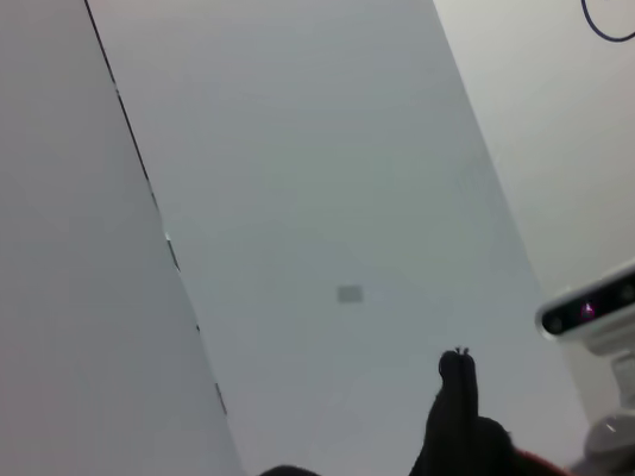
<question>I'm wondering how far the surface at (129, 6) is from the surface at (96, 93). (in inches)</question>
<answer>4.8</answer>
<question>Which one is deeper in the image, the surface at (152, 199) or the surface at (62, 337)?</question>
<answer>surface at (152, 199)</answer>
<question>What's the camera depth reading for the surface at (129, 6) (inches)?</question>
<answer>35.4</answer>
